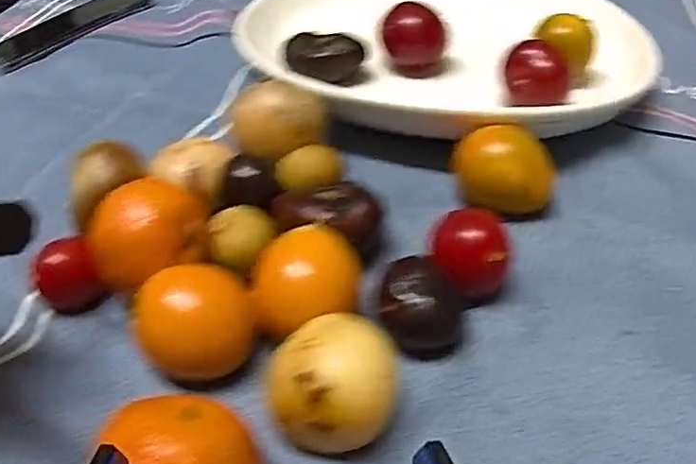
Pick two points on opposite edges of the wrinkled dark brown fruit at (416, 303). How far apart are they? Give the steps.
Real span ~ 3.3 cm
Edges: (388, 267), (451, 349)
Span in the image = sqrt((451 - 388)**2 + (349 - 267)**2) = 103 px
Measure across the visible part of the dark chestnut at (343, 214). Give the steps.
Real span ~ 3.9 cm
Edges: (285, 193), (382, 229)
Span in the image = sqrt((382 - 285)**2 + (229 - 193)**2) = 103 px
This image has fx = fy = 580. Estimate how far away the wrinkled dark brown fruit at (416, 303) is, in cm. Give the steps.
Depth = focal length * real span / span in the image = 580 * 3.3 / 103 = 18.6 cm
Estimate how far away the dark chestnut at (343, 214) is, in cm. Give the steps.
Depth = focal length * real span / span in the image = 580 * 3.9 / 103 = 22.0 cm
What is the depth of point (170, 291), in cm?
17.8
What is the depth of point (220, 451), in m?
0.14
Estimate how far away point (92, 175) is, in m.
0.22
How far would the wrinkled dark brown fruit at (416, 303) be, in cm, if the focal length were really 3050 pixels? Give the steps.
Depth = focal length * real span / span in the image = 3050 * 3.3 / 103 = 97.7 cm
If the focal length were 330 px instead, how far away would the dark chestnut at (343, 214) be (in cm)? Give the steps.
Depth = focal length * real span / span in the image = 330 * 3.9 / 103 = 12.5 cm
